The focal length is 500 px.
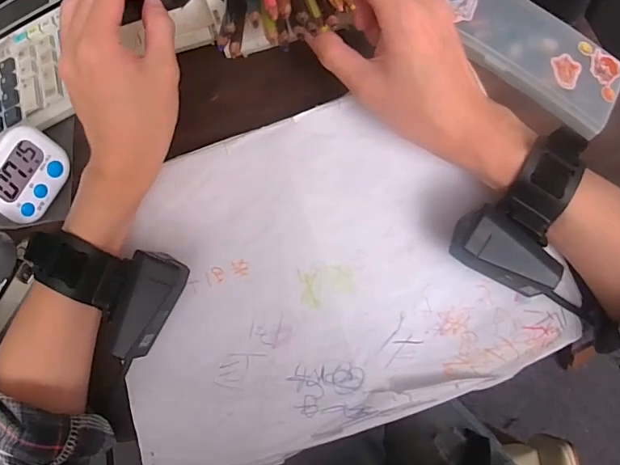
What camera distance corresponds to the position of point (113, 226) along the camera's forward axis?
28.5 cm

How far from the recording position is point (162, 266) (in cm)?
28.2

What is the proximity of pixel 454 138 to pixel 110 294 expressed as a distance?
220mm

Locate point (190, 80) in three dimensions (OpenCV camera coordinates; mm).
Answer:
(-85, -108, 336)

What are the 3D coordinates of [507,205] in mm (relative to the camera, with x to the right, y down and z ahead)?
(115, -13, 273)

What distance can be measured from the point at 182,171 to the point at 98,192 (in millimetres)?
64

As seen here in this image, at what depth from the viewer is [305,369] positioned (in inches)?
11.53

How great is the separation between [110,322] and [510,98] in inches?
12.22

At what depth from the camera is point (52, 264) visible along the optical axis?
0.269 meters

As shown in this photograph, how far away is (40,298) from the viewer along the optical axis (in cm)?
26.6

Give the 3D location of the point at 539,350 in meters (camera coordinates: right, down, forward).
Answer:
(0.145, 0.077, 0.283)

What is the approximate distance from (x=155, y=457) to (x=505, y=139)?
283 millimetres

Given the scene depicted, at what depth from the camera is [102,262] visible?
0.282 m

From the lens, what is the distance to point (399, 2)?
241 mm

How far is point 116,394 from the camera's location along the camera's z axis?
298 mm

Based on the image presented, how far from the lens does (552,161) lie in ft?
0.830

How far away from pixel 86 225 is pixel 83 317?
5.8 cm
